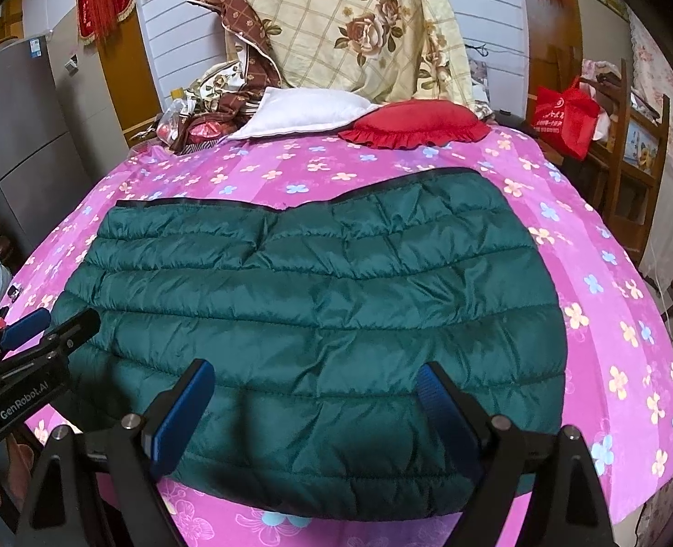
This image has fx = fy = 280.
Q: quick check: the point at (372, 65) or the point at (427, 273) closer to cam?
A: point at (427, 273)
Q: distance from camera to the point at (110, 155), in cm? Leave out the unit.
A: 123.3
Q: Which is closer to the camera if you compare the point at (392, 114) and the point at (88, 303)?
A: point at (88, 303)
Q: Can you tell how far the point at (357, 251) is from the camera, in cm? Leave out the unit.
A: 20.6
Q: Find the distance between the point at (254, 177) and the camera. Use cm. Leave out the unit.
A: 53.4
